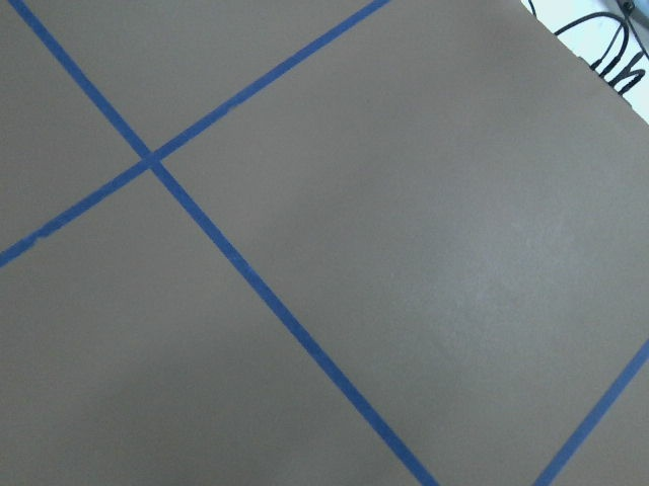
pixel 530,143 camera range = 44.5 cm
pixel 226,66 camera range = 42.4 cm
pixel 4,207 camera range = 36.1 cm
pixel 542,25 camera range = 48.8 cm
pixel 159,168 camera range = 38.7 cm
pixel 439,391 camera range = 36.6 cm
